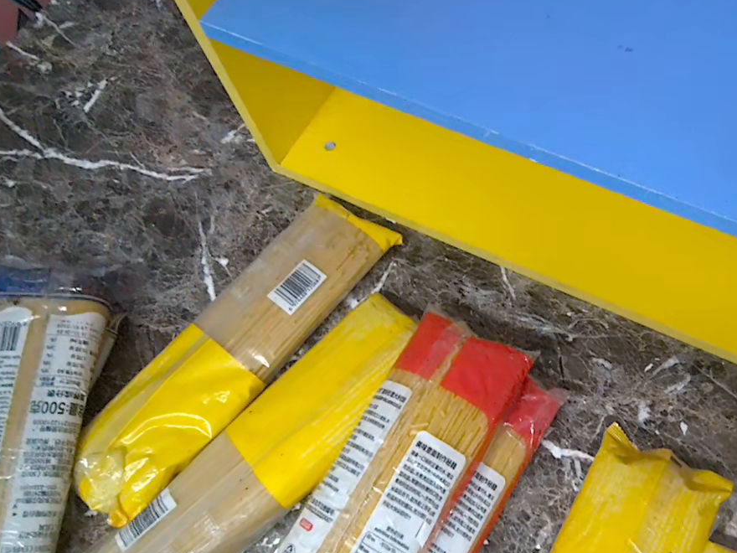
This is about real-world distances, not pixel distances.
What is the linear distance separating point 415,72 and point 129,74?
382mm

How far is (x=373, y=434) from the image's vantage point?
14.16 inches

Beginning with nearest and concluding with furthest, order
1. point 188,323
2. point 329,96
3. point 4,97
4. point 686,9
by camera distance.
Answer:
point 686,9 → point 188,323 → point 329,96 → point 4,97

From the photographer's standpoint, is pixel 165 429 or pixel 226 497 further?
pixel 165 429

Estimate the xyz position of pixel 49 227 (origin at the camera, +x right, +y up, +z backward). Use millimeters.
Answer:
(-258, 34, -580)

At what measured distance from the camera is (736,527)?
0.32 meters

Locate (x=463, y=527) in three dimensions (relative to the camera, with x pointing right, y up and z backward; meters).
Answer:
(0.060, -0.148, -0.341)

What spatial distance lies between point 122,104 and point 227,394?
13.05 inches

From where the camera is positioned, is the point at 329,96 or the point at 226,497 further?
the point at 329,96

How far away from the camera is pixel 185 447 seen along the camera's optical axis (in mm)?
422

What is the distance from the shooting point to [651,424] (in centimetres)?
36.6

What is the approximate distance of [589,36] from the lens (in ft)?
1.18

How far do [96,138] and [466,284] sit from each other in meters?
0.38

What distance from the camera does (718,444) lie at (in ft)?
1.14

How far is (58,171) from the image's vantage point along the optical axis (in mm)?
611

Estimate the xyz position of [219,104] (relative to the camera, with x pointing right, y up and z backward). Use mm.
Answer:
(-130, 149, -613)

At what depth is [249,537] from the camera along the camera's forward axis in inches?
15.13

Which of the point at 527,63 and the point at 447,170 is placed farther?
the point at 447,170

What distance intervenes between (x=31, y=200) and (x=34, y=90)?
129 millimetres

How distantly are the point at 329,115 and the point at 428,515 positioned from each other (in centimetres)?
36.2

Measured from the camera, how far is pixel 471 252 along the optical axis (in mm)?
468

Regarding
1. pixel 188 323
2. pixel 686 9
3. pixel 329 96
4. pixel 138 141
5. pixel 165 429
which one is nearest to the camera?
pixel 686 9

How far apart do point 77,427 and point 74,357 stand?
0.147 feet
